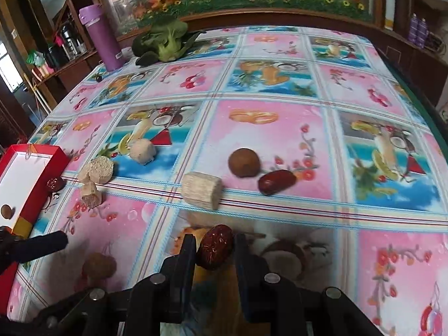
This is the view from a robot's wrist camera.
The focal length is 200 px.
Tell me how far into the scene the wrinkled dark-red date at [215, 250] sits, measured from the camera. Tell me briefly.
116 millimeters, roughly.

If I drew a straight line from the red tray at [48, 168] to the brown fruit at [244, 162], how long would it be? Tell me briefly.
~248 millimeters

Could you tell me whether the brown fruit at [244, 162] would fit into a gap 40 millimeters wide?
yes

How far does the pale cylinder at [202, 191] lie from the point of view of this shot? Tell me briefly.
Looks like 142 millimeters.

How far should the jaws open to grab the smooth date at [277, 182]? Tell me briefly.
I'd estimate 17 millimeters.

